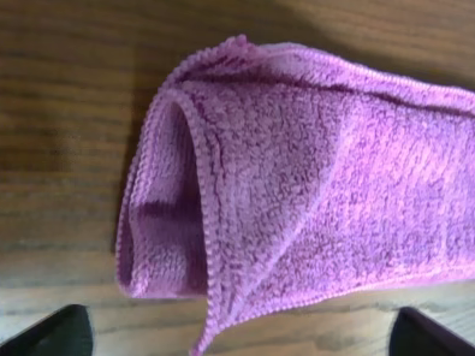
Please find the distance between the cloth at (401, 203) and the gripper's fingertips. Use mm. My estimate: 125 millimetres.
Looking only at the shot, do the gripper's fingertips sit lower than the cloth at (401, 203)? Yes.
